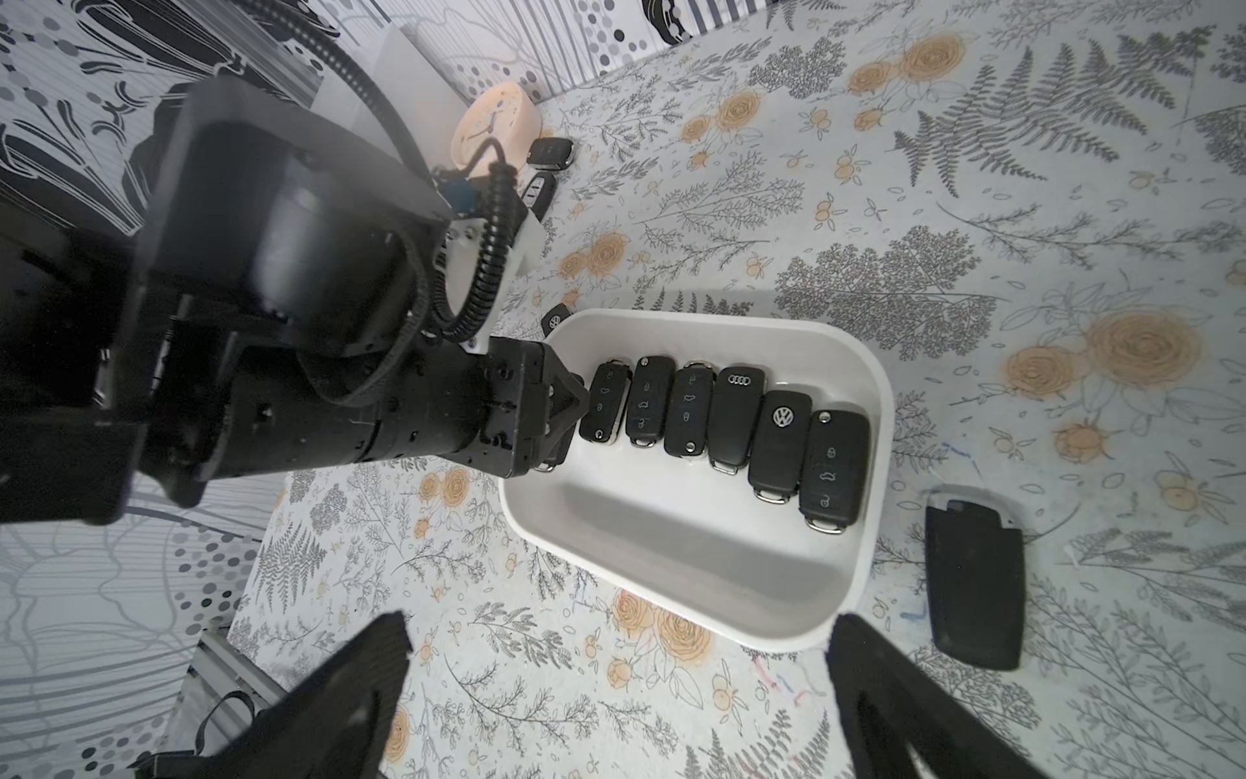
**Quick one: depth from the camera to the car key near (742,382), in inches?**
Looks like 11.8 inches.

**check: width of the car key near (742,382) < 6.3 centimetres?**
Yes.

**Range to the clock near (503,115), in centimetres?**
The depth is 56.1 centimetres.

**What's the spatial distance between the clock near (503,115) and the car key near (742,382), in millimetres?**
Estimated: 476 millimetres.

